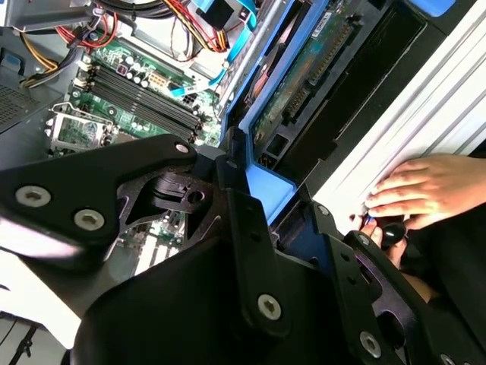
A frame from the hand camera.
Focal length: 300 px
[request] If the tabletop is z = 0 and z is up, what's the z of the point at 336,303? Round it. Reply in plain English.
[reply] Its height is 33 cm.
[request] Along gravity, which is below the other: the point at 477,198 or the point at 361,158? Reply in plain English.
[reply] It's the point at 361,158.
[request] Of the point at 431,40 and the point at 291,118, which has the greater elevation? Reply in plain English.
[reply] It's the point at 291,118.
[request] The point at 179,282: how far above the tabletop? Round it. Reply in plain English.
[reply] It's 33 cm up.
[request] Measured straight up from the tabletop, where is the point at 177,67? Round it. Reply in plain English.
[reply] It's 0 cm up.
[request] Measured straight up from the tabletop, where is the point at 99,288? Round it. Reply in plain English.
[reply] It's 33 cm up.
